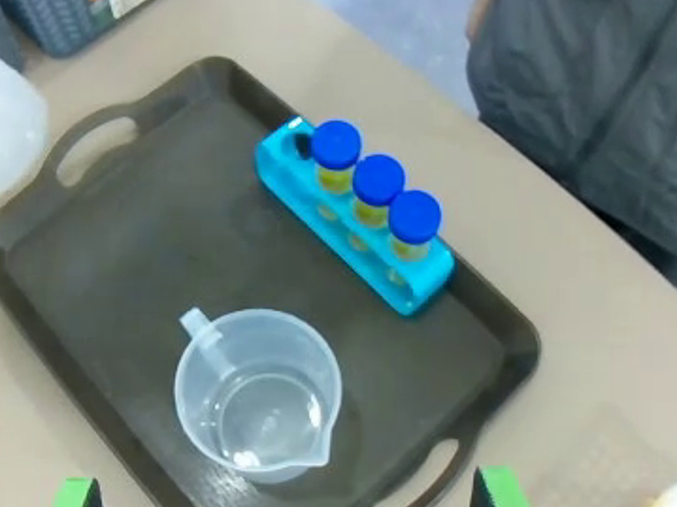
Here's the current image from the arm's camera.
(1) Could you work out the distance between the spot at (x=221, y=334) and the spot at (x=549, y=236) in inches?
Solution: 11.8
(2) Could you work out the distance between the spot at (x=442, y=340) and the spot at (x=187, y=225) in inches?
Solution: 8.8
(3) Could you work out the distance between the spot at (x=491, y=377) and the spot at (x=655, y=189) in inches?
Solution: 9.5
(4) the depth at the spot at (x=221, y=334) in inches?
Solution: 15.9
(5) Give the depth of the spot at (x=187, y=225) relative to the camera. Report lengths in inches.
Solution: 21.6
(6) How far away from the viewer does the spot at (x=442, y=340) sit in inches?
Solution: 20.2
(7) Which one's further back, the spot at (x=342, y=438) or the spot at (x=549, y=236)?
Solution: spot at (x=549, y=236)
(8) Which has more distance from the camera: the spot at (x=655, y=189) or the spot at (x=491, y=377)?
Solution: spot at (x=655, y=189)
